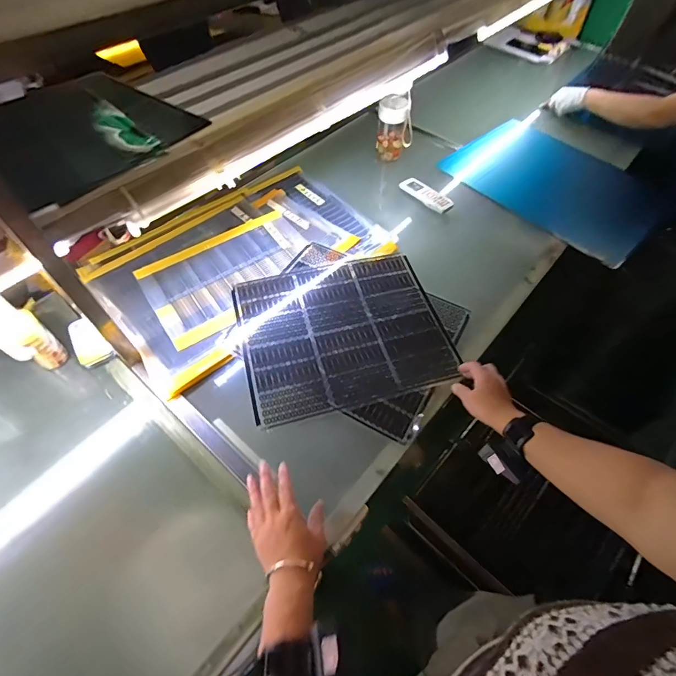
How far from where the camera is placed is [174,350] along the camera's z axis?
2.475 ft

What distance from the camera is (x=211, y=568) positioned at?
0.807 metres

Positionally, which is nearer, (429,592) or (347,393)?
(347,393)

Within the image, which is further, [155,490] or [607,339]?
[607,339]

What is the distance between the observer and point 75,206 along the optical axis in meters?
0.533

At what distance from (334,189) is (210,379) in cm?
81.3

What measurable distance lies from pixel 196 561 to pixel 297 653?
1.716 feet

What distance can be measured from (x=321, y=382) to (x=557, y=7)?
173.5 cm

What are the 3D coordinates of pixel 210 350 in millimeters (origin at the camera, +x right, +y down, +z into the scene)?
(-252, 24, 759)

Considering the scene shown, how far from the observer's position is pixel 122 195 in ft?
1.837

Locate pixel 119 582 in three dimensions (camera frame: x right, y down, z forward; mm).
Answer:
(-388, 433, 682)

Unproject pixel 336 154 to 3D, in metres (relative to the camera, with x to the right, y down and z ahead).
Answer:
(-0.004, -0.566, 1.188)

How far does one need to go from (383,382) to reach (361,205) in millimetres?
760

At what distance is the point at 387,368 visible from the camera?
75.3 cm

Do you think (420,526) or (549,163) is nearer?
(420,526)

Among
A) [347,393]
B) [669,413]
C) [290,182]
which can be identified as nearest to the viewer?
[347,393]

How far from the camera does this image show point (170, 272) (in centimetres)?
87.1

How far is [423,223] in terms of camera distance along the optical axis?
104.7 centimetres

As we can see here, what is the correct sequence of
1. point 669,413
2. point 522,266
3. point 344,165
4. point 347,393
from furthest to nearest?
point 669,413 → point 344,165 → point 522,266 → point 347,393

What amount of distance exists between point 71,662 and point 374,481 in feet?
1.694

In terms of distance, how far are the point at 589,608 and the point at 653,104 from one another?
1.561 m

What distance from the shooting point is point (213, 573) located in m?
0.805

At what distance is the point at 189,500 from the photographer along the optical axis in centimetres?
82.5
